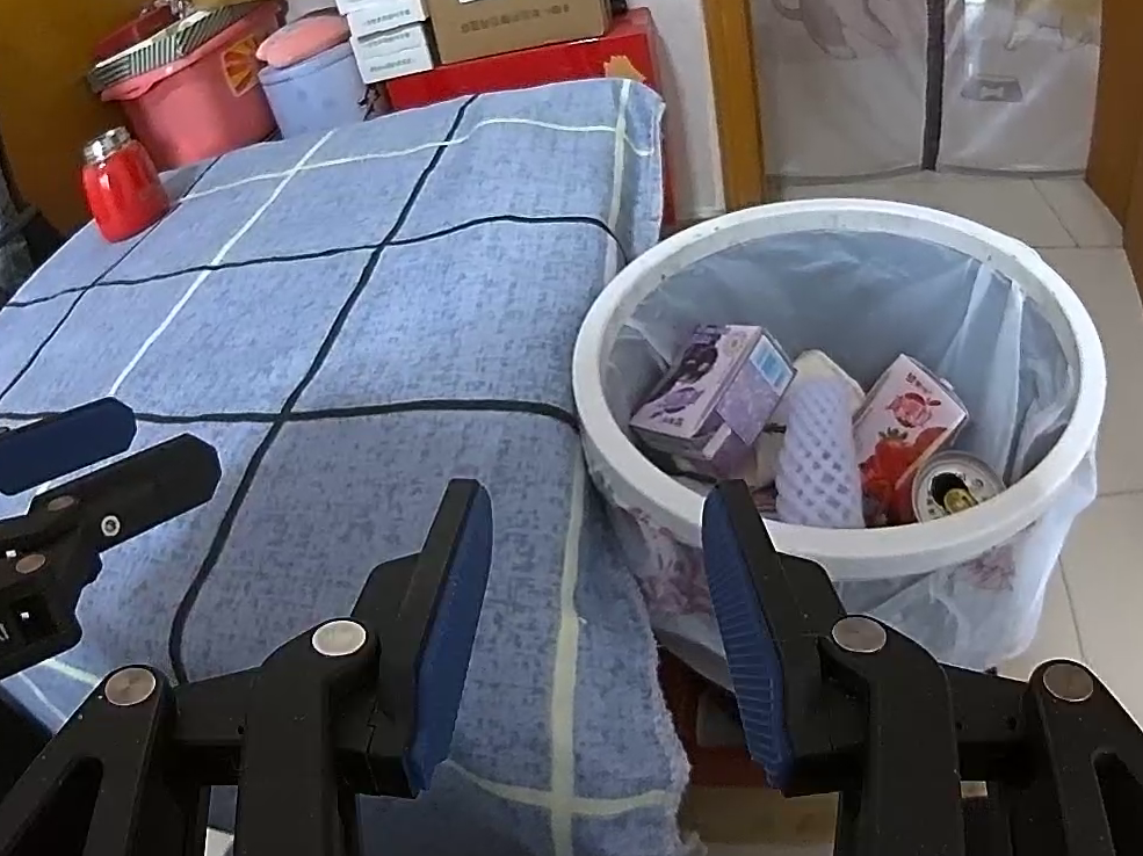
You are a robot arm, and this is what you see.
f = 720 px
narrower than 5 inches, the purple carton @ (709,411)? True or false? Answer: True
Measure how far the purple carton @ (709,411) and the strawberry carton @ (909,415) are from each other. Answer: Approximately 4.5 inches
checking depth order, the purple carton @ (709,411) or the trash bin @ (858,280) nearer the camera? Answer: The purple carton
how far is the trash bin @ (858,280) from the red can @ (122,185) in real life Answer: Approximately 25.9 inches
